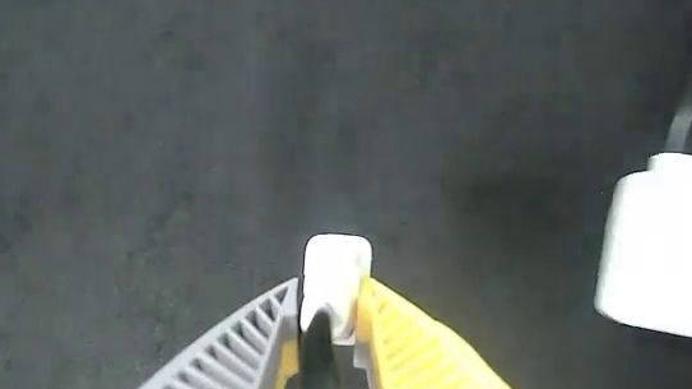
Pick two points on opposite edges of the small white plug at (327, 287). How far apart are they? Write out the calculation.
True span ≈ 1.3 cm
Edge pixels: (302, 285), (358, 291)
Span in pixels = √((358 − 302)² + (291 − 285)²) = 56 px
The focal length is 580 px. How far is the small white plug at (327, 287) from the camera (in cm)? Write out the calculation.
Distance = focal length × true span / span in pixels = 580 × 1.3 / 56 = 13.5 cm
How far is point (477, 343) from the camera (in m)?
0.204
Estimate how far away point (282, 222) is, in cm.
21.5
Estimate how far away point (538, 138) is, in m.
0.205
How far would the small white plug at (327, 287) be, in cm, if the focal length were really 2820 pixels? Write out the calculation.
Distance = focal length × true span / span in pixels = 2820 × 1.3 / 56 = 65.5 cm
